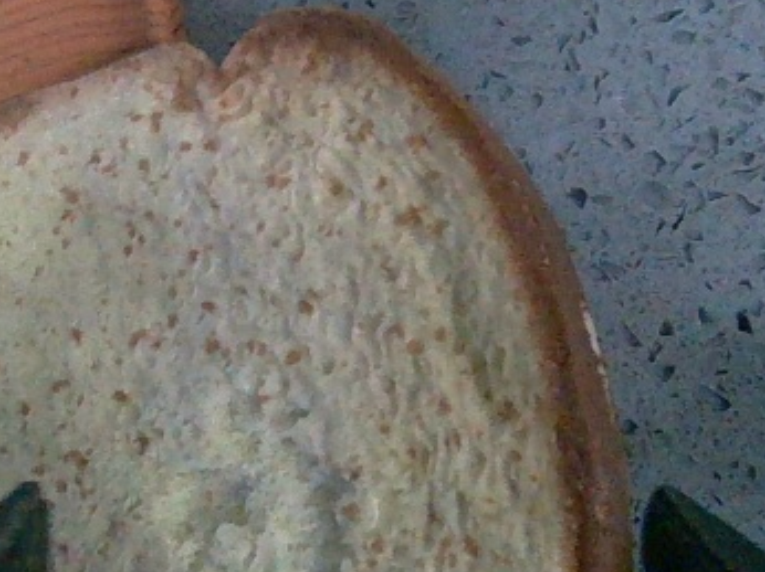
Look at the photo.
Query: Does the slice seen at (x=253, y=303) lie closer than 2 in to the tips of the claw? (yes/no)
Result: Yes.
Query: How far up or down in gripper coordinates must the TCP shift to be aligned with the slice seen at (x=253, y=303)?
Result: Up by 0.9 in.
